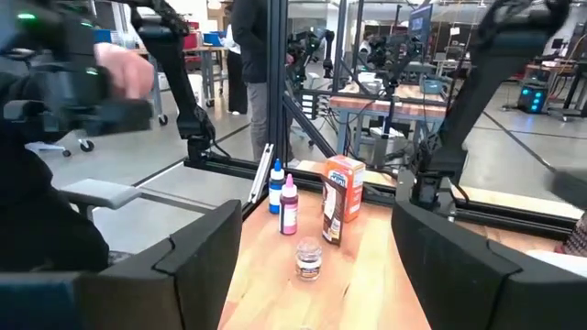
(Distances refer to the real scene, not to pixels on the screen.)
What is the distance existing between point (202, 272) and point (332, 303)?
0.403 m

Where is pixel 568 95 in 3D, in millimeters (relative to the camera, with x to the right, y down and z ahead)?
(4594, -1124, 4902)

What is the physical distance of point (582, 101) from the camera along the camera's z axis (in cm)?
494.8

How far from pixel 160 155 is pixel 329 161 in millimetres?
2833

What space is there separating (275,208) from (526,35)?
1.647 ft

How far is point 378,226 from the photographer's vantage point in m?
0.611

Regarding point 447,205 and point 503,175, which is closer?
point 447,205

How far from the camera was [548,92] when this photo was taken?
4.950 m

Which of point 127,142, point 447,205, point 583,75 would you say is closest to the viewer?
point 447,205

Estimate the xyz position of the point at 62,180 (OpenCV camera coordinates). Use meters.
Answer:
(-1.944, 0.142, 2.507)

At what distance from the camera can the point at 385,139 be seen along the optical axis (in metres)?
3.220

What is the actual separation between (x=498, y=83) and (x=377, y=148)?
8.955 feet

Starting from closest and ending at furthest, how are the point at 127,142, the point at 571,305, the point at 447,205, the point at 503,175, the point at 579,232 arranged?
the point at 571,305 → the point at 579,232 → the point at 447,205 → the point at 503,175 → the point at 127,142

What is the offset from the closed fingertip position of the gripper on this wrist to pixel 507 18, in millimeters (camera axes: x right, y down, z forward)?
(269, -206, 272)

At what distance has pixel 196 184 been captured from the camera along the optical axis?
249.9 centimetres

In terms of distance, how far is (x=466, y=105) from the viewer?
0.492m

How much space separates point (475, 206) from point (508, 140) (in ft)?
13.393

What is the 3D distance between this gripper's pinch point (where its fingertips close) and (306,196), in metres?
0.614

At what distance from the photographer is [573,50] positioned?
4581 millimetres

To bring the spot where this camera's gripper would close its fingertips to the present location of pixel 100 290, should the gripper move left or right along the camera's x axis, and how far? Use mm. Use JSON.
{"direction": "left", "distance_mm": 36}

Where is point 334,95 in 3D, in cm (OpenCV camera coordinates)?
(29.7, -47.1, 207.0)

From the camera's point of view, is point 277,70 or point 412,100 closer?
point 277,70

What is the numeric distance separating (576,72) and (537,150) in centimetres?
245.0

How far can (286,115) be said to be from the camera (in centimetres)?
72.1

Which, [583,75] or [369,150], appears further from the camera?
[583,75]

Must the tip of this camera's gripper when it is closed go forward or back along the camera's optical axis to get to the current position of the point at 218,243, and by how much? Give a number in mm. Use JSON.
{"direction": "back", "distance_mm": 28}

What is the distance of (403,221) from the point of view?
0.098 meters
